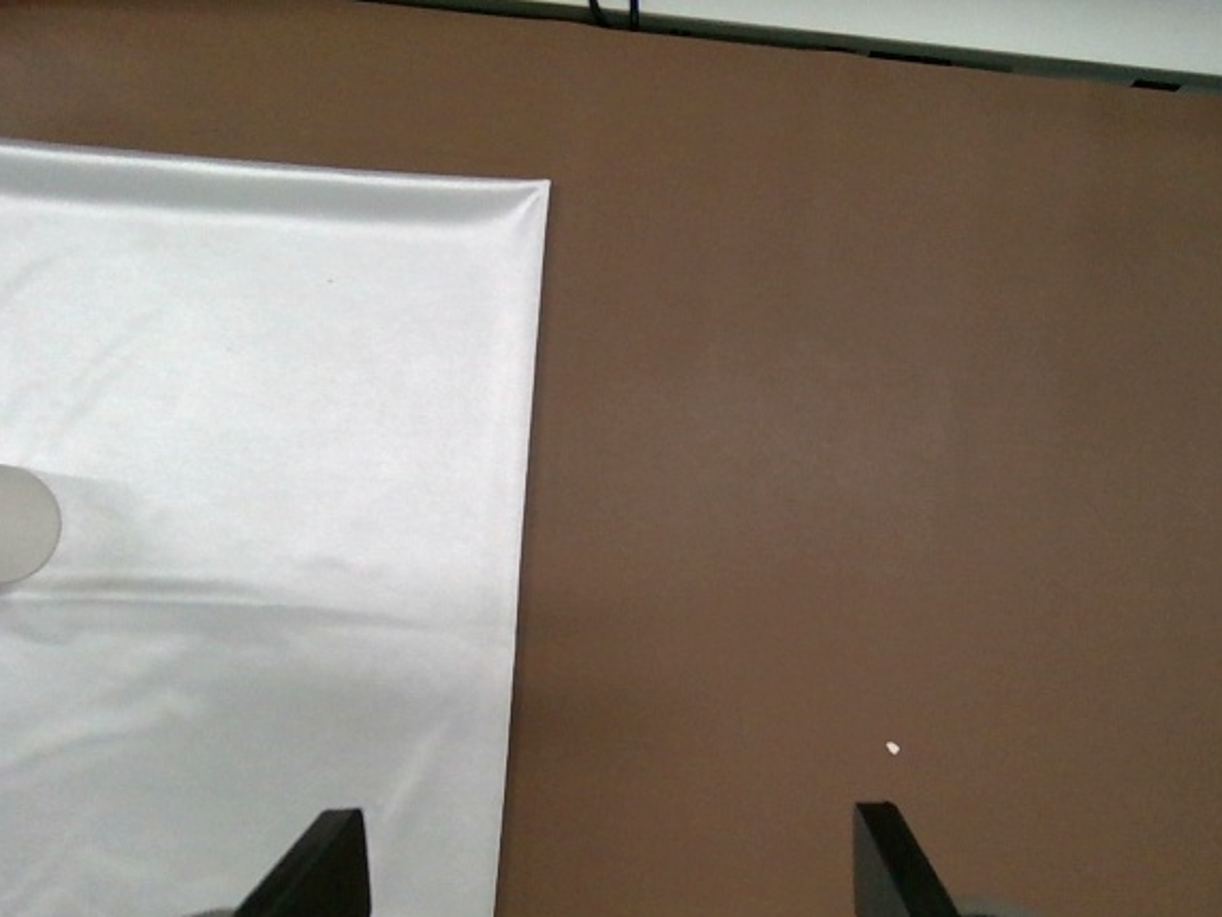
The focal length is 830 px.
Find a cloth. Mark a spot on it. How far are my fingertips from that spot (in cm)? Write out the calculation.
Where the fingertips would meet: pixel (613, 817), depth ~ 16.4 cm
Cloth: pixel (257, 407), depth ~ 61.5 cm
Ahead = object depth - fingertip depth = 61.5 - 16.4 = 45.1 cm
Right of the fingertips ~ -29.6 cm
Down from the fingertips ~ -14.1 cm
Total distance = sqrt(ahead**2 + right**2 + down**2) = sqrt(45.1**2 + (-29.6)**2 + (-14.1)**2) = 55.8 cm
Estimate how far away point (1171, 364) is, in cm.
62.8
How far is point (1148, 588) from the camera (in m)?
0.629
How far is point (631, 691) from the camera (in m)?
0.623
